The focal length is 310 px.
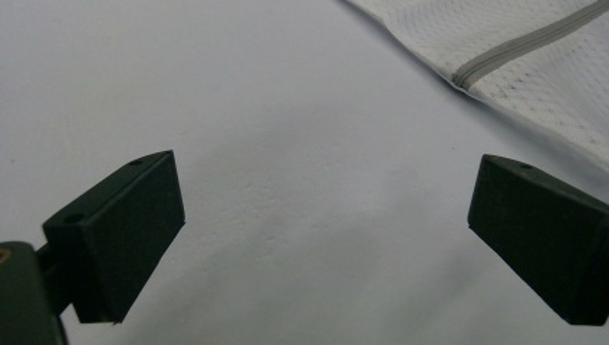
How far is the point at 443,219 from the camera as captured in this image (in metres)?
0.132

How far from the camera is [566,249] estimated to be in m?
0.068

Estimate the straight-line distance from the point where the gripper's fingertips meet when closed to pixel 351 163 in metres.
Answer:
0.038

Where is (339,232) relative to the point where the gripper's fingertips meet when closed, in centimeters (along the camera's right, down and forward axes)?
(0.5, 2.3, 1.8)

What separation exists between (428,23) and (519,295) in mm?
168

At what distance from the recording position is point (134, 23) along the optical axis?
0.200 metres

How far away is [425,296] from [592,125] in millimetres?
130

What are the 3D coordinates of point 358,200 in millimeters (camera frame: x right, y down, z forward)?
(23, 12, 137)

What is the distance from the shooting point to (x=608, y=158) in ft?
0.480

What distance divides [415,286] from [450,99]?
10.3 cm

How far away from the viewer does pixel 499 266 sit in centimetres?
12.2

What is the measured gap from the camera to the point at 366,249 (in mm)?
126

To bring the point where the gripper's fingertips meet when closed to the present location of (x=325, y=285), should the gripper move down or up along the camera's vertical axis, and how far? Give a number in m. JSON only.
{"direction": "down", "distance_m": 0.041}

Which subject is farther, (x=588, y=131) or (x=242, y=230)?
(x=588, y=131)

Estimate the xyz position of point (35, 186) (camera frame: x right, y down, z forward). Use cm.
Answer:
(-12.0, 0.6, 13.8)

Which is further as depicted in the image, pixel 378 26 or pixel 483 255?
pixel 378 26

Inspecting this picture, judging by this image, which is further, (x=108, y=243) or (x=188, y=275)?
(x=188, y=275)

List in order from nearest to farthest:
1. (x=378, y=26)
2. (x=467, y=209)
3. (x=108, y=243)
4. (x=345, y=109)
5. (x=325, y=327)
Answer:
(x=108, y=243), (x=325, y=327), (x=467, y=209), (x=345, y=109), (x=378, y=26)

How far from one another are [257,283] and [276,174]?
1.91 inches

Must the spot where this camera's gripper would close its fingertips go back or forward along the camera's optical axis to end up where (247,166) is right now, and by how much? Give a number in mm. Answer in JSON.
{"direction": "forward", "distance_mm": 34}

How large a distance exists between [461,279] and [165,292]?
0.370ft

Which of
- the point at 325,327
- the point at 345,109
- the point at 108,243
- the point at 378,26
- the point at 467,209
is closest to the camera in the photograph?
the point at 108,243

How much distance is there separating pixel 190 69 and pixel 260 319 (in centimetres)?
14.0

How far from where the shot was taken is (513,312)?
0.113 metres

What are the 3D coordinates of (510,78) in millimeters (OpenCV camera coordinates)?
(116, -53, 174)

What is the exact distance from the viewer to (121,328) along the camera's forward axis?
0.361 ft

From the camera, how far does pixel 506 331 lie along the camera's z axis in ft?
0.361
